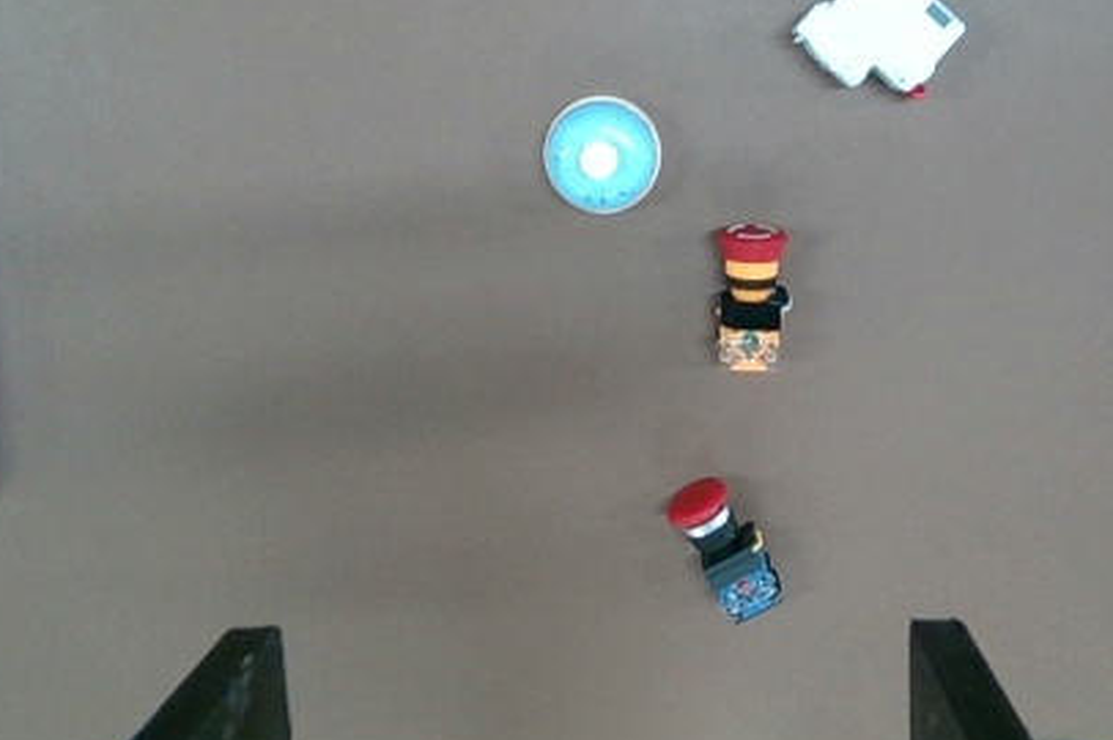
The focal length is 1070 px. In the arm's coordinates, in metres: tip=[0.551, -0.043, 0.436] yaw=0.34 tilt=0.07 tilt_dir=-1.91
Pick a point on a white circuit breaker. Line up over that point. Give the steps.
White circuit breaker: at (881, 12)
Spot straight below the gripper: (673, 232)
Offset right in the image ≈ 0.107 m
Offset up in the image ≈ 0.118 m
Image right, in the arm's axes = (cos(yaw), sin(yaw)) = (cos(0.34), sin(0.34)) = (0.943, 0.333)
Image up, in the arm's axes = (-sin(yaw), cos(yaw)) = (-0.333, 0.943)
Move = offset right × image right + offset up × image up = 0.107 × (0.943, 0.333) + 0.118 × (-0.333, 0.943) = (0.062, 0.147) m
Target = tip + move = (0.551, -0.043) + (0.062, 0.147) = (0.613, 0.104) m
Distance to move = √(0.062² + 0.147²) = 0.160 m
Lined up already (within 0.02 m)? 0.160 ≥ 0.02, so no
